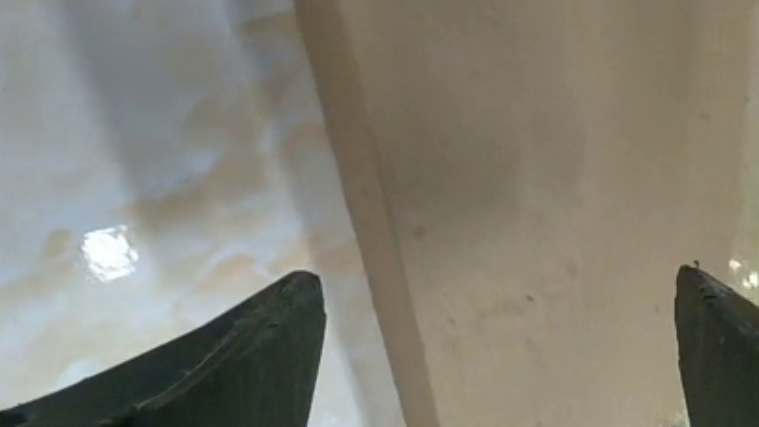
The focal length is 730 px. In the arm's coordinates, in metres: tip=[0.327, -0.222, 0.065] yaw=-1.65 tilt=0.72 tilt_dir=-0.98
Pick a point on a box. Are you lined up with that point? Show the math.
Box: pixel (576, 118)
Where the gripper would land if lowered vertically: (450, 251)
Offset right in the picture ≈ 0.033 m
Offset up in the picture ≈ 0.026 m
Picture right, in the arm's axes = (cos(yaw), sin(yaw)) = (cos(-1.65), sin(-1.65)) = (-0.079, -0.997)
Picture up, in the arm's axes = (-sin(yaw), cos(yaw)) = (0.997, -0.079)
Move = offset right · picture right + offset up · picture up = 0.033 · (-0.079, -0.997) + 0.026 · (0.997, -0.079) = (0.023, -0.035) m
New position = tip + move = (0.327, -0.222) + (0.023, -0.035) = (0.350, -0.257) m
Distance to move = √(0.023² + (-0.035)²) = 0.042 m
Lined up (within 0.02 m)? 0.042 ≥ 0.02, so no
